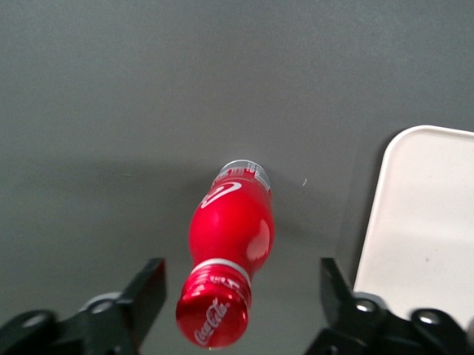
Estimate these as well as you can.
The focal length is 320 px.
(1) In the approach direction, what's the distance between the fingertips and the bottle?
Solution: 0.009 m
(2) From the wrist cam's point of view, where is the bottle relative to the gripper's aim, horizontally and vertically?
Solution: Left 0.004 m, up 0.017 m
